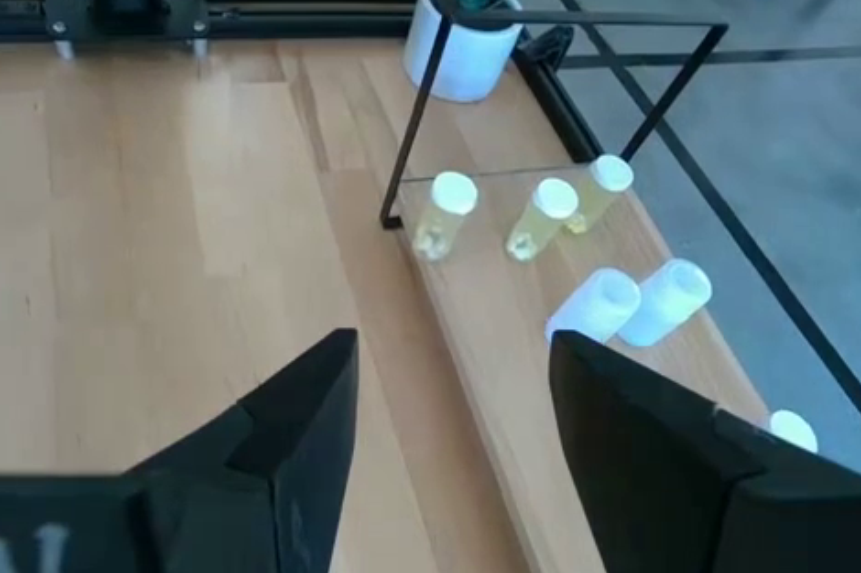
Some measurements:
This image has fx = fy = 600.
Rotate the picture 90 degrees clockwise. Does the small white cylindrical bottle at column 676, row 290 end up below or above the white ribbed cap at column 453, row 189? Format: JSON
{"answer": "below"}
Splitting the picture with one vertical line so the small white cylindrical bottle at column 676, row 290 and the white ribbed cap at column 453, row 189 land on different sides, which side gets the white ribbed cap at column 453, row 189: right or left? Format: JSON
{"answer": "left"}
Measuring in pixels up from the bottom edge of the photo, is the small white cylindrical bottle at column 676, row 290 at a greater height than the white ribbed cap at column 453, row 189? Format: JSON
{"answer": "no"}
